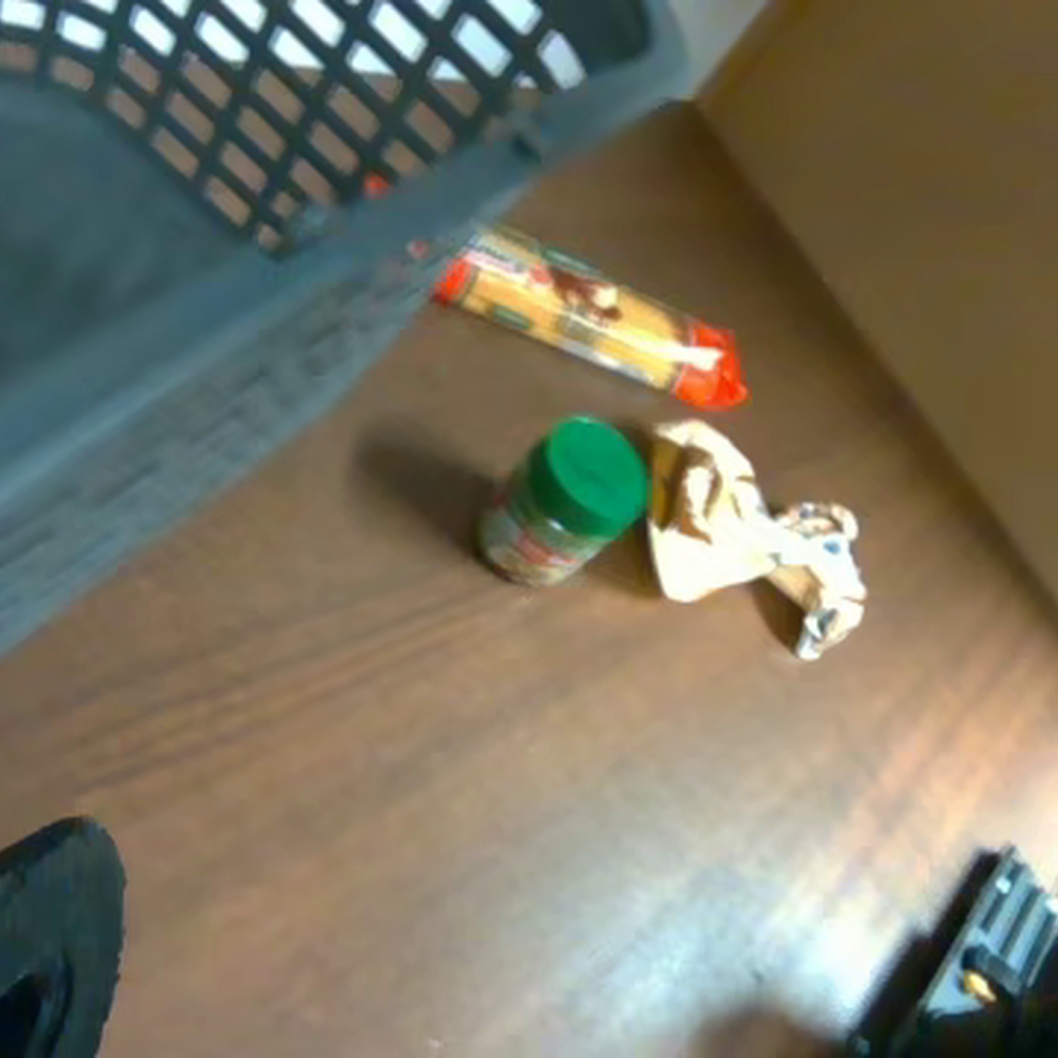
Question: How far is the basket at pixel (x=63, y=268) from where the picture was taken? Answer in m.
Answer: Looks like 0.448 m.

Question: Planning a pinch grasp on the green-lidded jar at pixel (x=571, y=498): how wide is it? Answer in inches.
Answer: 2.4 in or so.

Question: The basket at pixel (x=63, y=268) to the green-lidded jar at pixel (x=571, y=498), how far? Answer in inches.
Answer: approx 10.4 in

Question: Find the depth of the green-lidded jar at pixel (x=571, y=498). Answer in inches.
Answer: 19.6 in from the camera.

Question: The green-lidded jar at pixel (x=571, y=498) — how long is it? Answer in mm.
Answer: 101 mm end to end.

